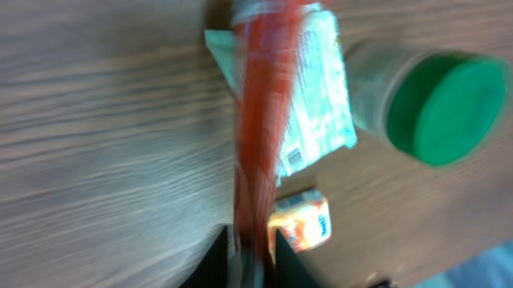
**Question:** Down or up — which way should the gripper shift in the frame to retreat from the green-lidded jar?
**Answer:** Down

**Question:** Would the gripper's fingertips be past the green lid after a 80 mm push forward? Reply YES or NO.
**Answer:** YES

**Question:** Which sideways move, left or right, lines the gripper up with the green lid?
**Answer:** Right

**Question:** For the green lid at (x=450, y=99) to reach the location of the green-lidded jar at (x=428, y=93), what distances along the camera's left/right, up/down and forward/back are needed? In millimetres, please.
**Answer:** 13 mm left, 3 mm up and 2 mm back

